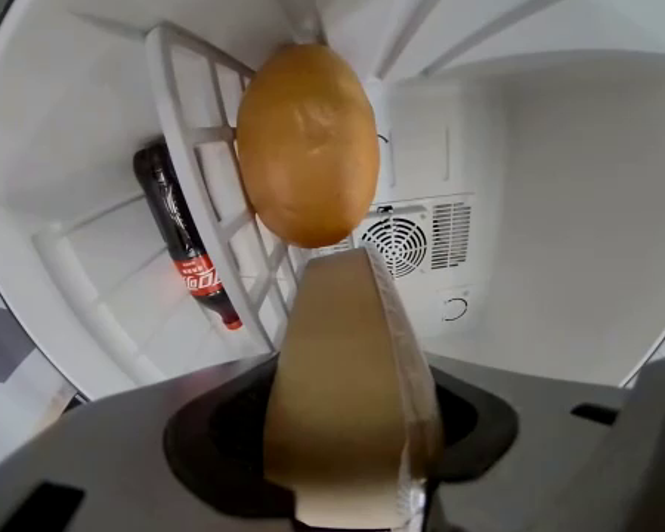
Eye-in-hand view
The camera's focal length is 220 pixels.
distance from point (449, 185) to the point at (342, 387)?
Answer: It comes to 23.1 cm.
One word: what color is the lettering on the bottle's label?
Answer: White
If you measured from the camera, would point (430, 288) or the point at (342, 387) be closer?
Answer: The point at (342, 387), I think.
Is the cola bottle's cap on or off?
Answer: The cap is on.
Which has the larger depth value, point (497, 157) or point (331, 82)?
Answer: Point (497, 157).
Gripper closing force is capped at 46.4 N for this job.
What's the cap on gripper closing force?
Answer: The gripper closing force is capped at 46.4 N.
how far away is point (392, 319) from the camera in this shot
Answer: Around 9.0 cm.
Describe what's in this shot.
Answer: A wrist or gripper camera looks into a white mini fridge interior, with a dark cola bottle behind a white rack, a round orange-brown item, and a tan wedge-like object at the gripper.
